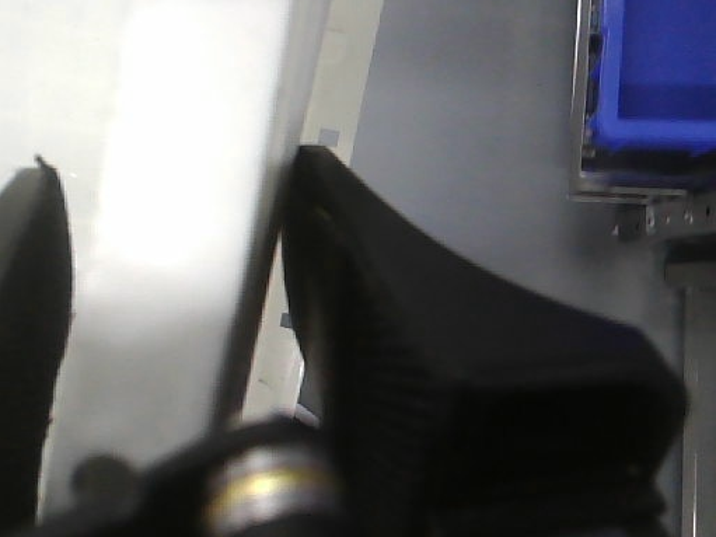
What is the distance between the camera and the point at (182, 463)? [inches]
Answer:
About 2.4 in
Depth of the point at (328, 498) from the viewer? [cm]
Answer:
About 6.2 cm
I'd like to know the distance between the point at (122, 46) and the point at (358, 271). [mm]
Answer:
About 46 mm
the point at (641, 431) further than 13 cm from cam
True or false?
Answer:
False
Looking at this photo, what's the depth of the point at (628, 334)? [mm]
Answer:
About 67 mm
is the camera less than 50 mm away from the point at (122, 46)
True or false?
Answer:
False
